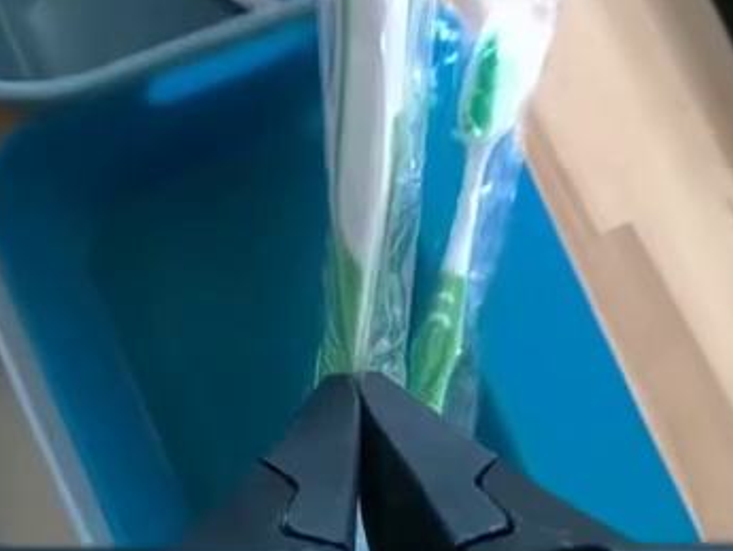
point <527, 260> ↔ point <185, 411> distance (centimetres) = 11
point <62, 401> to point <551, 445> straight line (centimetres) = 12
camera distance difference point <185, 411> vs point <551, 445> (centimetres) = 3
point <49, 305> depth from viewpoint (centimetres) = 17
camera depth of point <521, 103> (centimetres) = 16
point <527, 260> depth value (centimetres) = 18
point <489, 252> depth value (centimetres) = 18
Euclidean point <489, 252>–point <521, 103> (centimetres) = 4
